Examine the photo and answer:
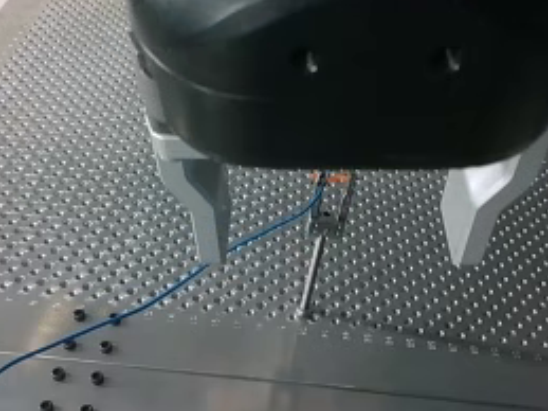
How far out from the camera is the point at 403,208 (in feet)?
2.387

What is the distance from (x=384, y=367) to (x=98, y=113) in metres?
0.466

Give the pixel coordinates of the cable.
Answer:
[155, 299]

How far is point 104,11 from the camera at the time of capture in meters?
0.993

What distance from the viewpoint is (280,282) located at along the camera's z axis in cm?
62.1

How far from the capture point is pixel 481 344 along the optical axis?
594 mm

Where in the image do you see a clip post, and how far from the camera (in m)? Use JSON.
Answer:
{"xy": [322, 223], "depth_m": 0.512}

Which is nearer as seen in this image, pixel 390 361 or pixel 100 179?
pixel 390 361

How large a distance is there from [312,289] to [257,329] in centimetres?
6.1

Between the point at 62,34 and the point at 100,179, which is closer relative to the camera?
the point at 100,179

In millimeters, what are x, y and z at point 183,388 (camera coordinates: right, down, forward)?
(-74, 149, 523)

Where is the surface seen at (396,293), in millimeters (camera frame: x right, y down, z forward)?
(121, 87, 629)

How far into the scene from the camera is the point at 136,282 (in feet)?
1.969

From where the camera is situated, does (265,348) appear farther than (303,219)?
No

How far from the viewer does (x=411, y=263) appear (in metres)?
0.662

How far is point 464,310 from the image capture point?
0.622 m

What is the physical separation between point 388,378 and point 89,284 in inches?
11.08

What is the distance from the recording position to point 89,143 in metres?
0.748

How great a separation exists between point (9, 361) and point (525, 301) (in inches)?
18.98
